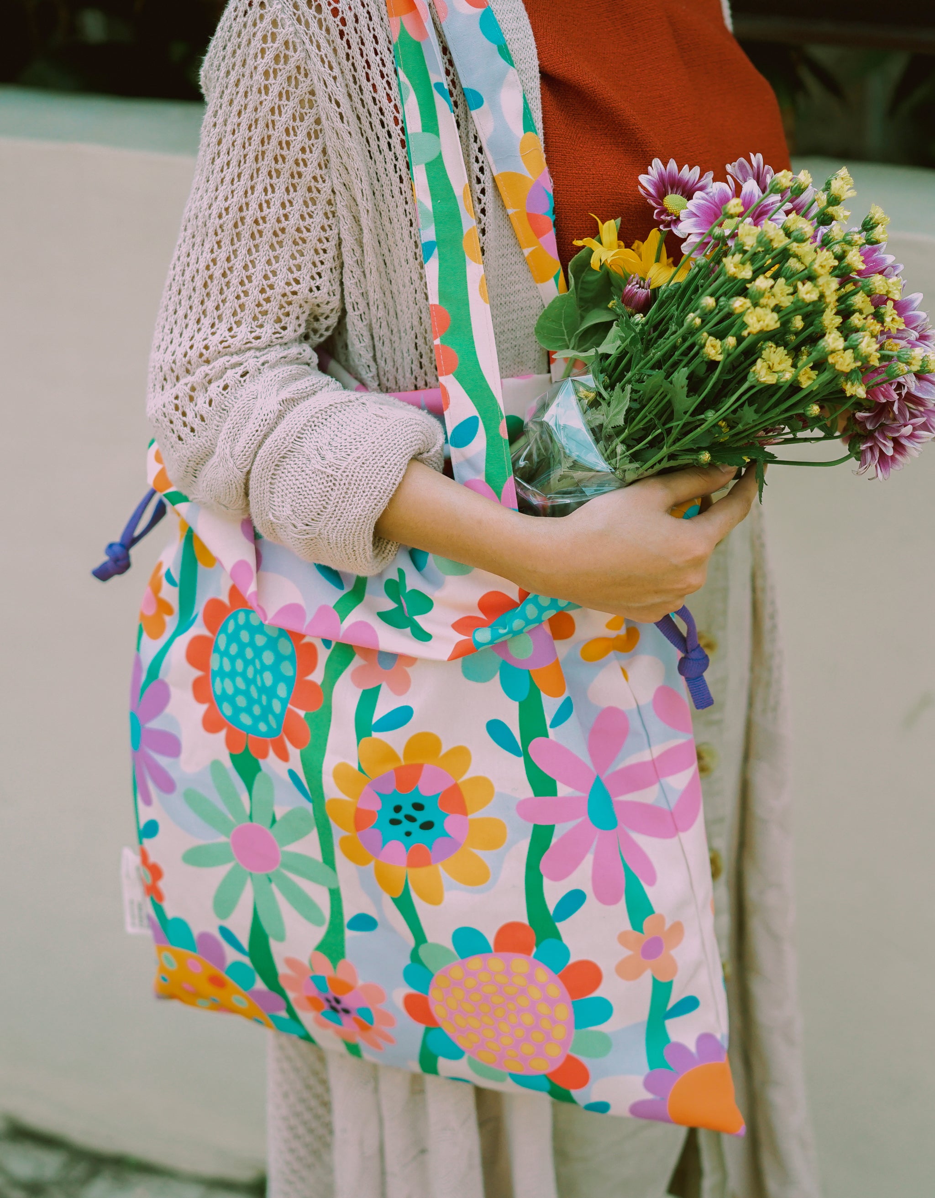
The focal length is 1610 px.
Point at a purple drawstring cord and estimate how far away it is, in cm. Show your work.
Position in the image: (690, 655)
Endpoints: (674, 612), (706, 706)
Span in pixels = √((706 − 674)² + (706 − 612)²) = 99 px
Real span ≈ 6.5 cm
Distance = focal length × real span / span in pixels = 1610 × 6.5 / 99 = 105.7 cm
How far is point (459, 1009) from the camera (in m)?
1.110
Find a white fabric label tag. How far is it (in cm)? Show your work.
Position in the image: (133, 895)
Endpoints: (127, 848), (138, 934)
Span in pixels = √((138 − 127)² + (934 − 848)²) = 87 px
Real span ≈ 7.1 cm
Distance = focal length × real span / span in pixels = 1610 × 7.1 / 87 = 131.4 cm
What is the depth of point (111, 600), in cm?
174.0
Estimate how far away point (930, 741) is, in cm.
154.3
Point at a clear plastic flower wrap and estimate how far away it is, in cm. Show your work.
Position in the image: (560, 453)
Endpoints: (554, 515), (568, 379)
Span in pixels = √((568 − 554)² + (515 − 379)²) = 137 px
Real span ≈ 8.6 cm
Distance = focal length × real span / span in pixels = 1610 × 8.6 / 137 = 101.1 cm
